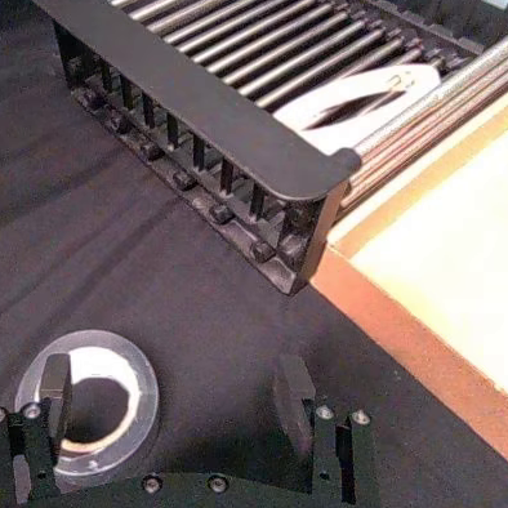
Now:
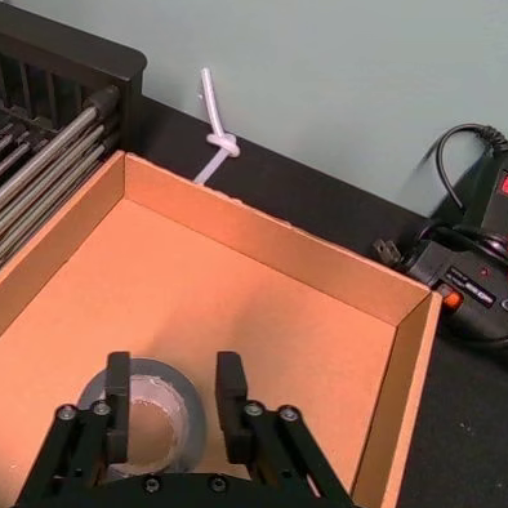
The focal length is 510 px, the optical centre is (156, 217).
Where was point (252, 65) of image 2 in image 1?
out of view
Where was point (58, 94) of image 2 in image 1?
[475, 0]
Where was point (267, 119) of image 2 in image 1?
out of view
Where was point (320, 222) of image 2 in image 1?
out of view
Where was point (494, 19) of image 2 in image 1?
out of view
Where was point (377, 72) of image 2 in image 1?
out of view
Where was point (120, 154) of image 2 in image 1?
out of view
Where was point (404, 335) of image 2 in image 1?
out of view
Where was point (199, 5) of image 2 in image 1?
out of view
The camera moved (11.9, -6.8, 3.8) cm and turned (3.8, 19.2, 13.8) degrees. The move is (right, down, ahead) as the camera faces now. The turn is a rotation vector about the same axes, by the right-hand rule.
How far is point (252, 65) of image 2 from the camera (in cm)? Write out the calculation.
Same point in image 1: out of view, so can't triangulate
Estimated depth ≈ 36.2 cm
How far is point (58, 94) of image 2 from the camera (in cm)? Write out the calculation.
Same point in image 1: (475, 0)
Lens distortion: small
Without the rotation = (475, 0) rotated by (-3.8, -19.2, -13.8) degrees = (222, 20)
Parallax in x = 222 − 58 = 164 px
Pixels from centre = 222 − 156 = 66 px
Depth = (focal length × move right − pixels from centre × move ahead) / parallax = (510 × 11.9 − 66 × 3.8) / 164 = (6069 − 250.8) / 164 = 5818.2 / 164 = 35.5 cm
